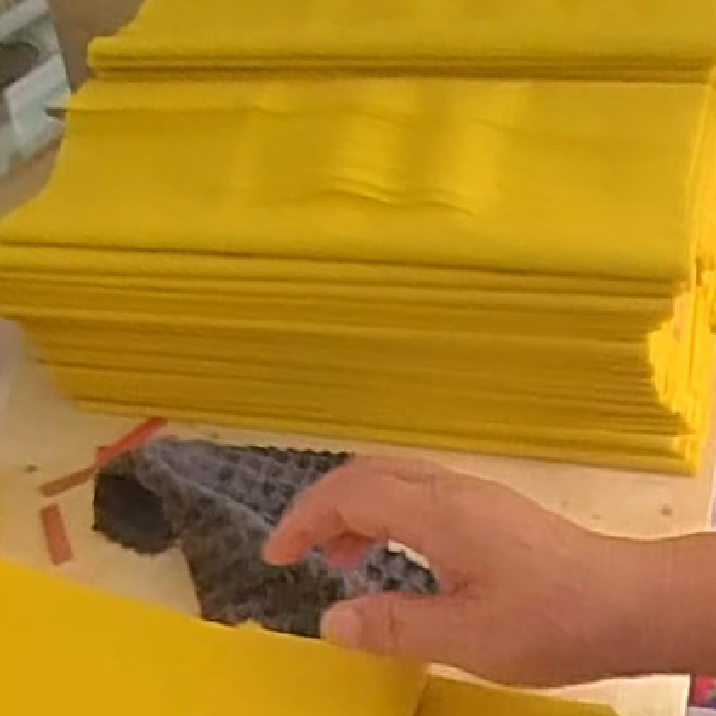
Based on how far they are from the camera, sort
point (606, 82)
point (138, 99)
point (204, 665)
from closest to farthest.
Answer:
point (204, 665)
point (606, 82)
point (138, 99)

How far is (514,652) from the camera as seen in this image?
1.165 ft

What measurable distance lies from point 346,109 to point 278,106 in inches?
1.53

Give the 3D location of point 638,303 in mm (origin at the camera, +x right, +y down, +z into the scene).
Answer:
(127, -25, 499)

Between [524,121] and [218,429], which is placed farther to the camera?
[218,429]

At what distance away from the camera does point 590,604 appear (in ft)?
1.16

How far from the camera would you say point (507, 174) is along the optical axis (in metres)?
0.54

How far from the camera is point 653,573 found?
14.09 inches

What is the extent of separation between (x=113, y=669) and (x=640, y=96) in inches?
14.76

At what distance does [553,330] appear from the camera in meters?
0.52

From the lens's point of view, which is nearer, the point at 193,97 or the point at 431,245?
the point at 431,245

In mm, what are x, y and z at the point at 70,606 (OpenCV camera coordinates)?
(-119, 102, 466)

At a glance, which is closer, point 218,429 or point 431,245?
point 431,245

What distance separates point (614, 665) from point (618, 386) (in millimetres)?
214

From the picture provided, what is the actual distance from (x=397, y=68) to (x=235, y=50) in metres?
0.10

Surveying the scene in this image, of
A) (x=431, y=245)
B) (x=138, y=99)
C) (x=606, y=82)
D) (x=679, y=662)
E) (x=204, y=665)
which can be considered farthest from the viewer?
(x=138, y=99)

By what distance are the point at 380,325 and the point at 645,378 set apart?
13.2 centimetres

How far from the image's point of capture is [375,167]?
1.799ft

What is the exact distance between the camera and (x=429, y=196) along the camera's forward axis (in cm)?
53.1

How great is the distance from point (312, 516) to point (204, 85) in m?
0.32

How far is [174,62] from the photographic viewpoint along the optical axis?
64.3 centimetres

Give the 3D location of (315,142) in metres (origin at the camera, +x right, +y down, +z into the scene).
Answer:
(-0.022, -0.112, 0.571)

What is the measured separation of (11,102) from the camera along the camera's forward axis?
1.13m
